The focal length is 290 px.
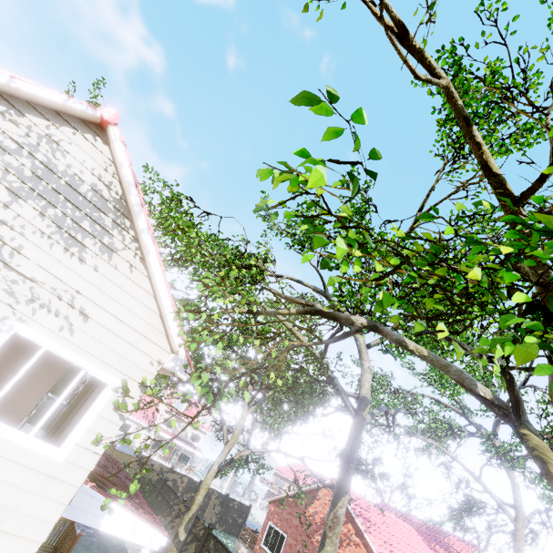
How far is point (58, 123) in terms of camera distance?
556cm

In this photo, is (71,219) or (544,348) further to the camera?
(71,219)

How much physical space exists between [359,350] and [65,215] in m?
16.1

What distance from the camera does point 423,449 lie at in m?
30.2

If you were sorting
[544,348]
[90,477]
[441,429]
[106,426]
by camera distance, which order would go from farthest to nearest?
[441,429] > [90,477] > [106,426] > [544,348]

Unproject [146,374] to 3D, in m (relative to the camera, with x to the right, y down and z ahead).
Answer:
(-2.58, 1.95, 5.75)

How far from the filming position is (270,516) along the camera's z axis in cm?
2120

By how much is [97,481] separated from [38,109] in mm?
8320

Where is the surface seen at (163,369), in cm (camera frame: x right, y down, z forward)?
(-242, 198, 620)

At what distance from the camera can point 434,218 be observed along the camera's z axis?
8.40 ft

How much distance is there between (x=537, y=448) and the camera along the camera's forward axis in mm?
4543

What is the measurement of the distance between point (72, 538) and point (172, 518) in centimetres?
716

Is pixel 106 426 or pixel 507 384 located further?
pixel 106 426

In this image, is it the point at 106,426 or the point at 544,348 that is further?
the point at 106,426

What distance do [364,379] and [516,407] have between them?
12.4 meters

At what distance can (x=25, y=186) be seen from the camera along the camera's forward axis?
5072mm

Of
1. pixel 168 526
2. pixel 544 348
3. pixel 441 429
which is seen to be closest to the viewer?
pixel 544 348

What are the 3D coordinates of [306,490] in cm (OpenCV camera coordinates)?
(207, 1487, 2046)

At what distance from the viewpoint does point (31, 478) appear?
4.48 metres

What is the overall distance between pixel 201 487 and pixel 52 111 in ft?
48.0

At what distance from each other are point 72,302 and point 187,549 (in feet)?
47.9

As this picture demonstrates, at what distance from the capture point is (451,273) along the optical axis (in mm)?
9516

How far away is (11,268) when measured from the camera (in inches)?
188
